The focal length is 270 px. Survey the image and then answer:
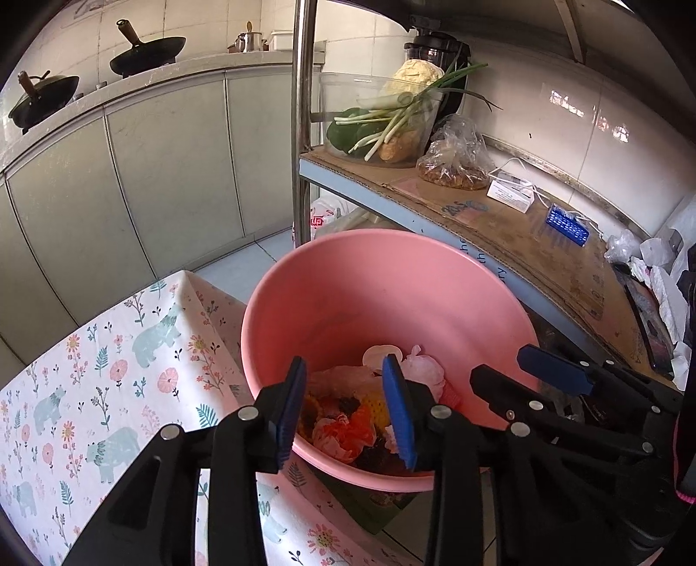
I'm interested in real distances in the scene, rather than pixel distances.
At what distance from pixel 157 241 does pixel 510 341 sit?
38.91 inches

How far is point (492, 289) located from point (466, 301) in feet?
0.11

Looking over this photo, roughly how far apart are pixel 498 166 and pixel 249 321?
25.71 inches

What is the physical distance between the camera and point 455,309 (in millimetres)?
269

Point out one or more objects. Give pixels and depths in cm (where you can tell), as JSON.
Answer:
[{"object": "orange-and-white wrapper", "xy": [348, 436], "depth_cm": 22.8}, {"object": "floral tablecloth", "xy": [87, 370]}, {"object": "pink basin", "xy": [348, 283], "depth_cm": 28.0}]

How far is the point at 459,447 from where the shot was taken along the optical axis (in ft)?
0.20

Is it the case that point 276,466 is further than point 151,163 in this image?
No

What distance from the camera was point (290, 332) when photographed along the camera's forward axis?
0.24m

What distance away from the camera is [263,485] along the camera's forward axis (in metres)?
0.12

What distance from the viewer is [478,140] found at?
1.312 ft

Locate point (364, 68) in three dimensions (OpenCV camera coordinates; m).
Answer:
(0.059, -0.734, 0.633)

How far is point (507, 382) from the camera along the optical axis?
111mm

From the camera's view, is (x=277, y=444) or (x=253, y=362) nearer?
(x=277, y=444)

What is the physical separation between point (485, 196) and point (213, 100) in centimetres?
80.6

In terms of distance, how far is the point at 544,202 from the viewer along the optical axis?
376 millimetres

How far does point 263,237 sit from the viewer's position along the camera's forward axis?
3.551ft

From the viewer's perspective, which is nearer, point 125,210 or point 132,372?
point 132,372

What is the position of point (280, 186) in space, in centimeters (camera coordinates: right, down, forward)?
(-25.9, -43.5, 97.9)
